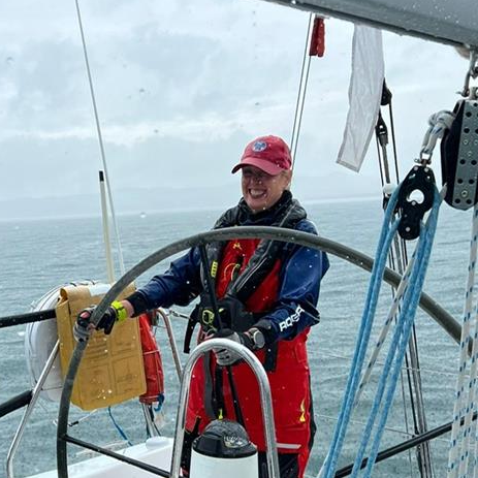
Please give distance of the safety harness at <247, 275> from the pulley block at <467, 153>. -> approx 1.38 m
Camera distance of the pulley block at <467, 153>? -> Roughly 1.51 m.
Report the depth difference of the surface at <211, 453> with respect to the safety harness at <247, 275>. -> Looks like -0.71 m.
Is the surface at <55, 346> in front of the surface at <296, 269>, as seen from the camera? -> No
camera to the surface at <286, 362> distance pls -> 2.93 m from the camera.
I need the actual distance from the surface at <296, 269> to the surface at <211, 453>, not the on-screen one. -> My estimate is 0.78 m.
